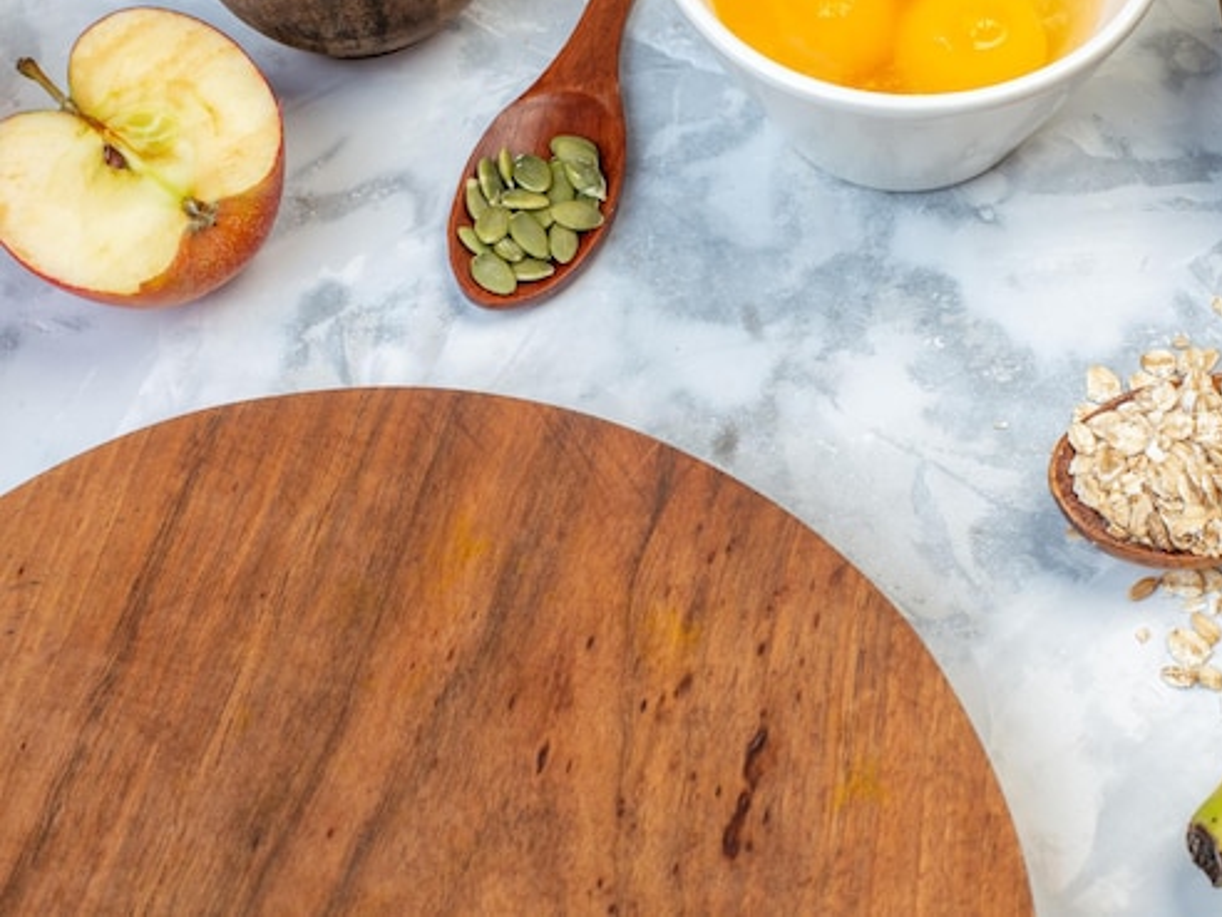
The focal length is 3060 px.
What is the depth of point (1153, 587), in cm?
78.0
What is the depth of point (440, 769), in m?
0.72
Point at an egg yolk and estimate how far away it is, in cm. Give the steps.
Position in the image: (969, 36)
Opposite edges: (897, 53), (1041, 21)
Apparent span = √((1041 - 897)² + (53 - 21)²) = 148 px
Physical span ≈ 3.8 cm
Distance = focal length × physical span / apparent span = 3060 × 3.8 / 148 = 78.6 cm
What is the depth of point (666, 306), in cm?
81.9
